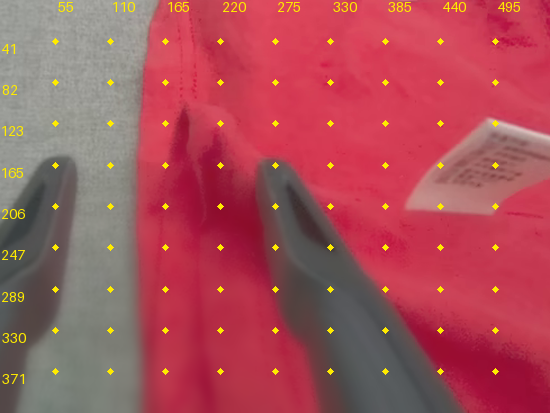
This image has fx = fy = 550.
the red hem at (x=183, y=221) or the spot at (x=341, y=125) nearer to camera red hem at (x=183, y=221)
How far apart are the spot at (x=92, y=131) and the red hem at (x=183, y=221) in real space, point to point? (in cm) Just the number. 4.5
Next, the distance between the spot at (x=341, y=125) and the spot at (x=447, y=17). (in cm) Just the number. 10.9
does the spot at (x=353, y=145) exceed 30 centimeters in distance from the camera no
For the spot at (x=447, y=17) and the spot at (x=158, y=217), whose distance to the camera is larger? spot at (x=447, y=17)
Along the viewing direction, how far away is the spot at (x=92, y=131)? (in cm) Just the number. 15.8
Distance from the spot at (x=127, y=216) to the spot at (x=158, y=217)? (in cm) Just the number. 0.9
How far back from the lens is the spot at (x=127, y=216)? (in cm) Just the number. 14.1
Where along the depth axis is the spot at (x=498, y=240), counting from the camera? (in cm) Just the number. 15.3
